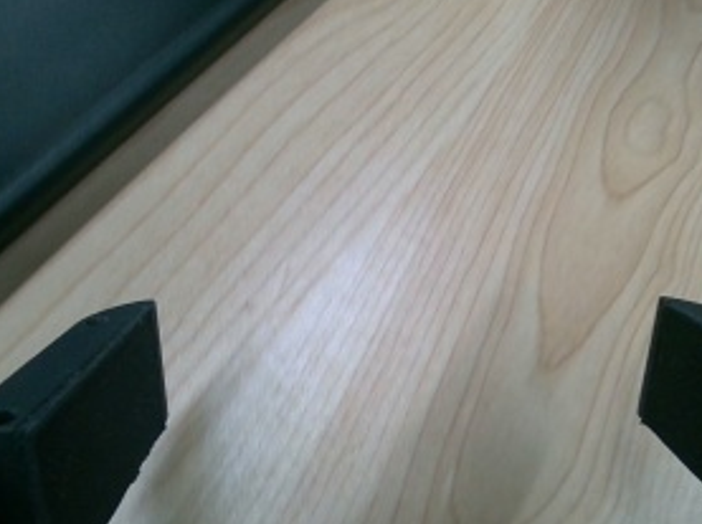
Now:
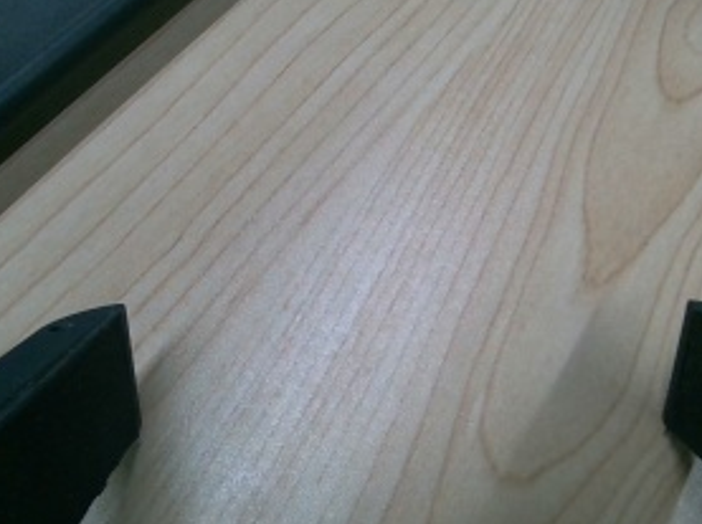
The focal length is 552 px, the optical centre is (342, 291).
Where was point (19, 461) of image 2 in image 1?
on the gripper
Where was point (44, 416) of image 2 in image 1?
on the gripper
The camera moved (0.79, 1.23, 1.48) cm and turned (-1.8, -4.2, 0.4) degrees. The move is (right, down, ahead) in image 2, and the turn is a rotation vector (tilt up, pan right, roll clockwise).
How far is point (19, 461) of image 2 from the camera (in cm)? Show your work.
Same point in image 1: it moves with the camera, so can't triangulate
Depth by eye ≈ 5.8 cm
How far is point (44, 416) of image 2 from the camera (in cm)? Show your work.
Same point in image 1: it moves with the camera, so can't triangulate
Depth by eye ≈ 6.2 cm
